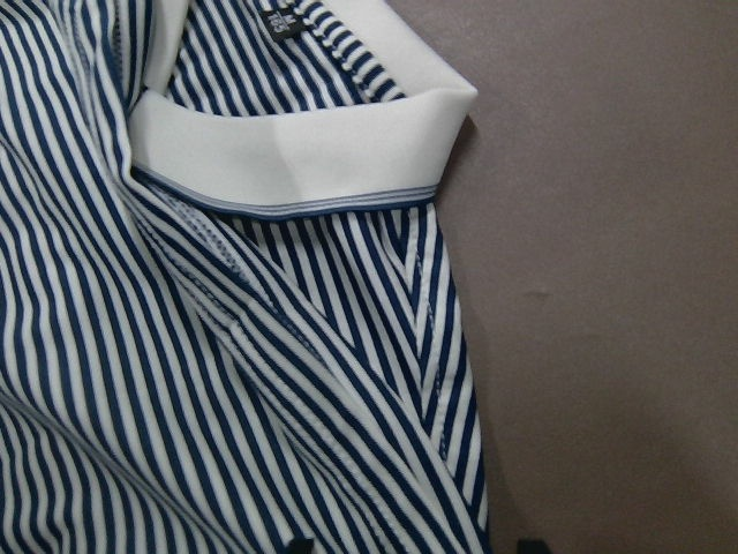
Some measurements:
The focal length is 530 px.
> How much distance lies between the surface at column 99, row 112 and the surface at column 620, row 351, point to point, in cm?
Approximately 19.8 cm.
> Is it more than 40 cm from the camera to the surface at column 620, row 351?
No.
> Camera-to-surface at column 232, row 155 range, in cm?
Approximately 19.4 cm.
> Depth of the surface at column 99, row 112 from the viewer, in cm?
Approximately 19.6 cm.
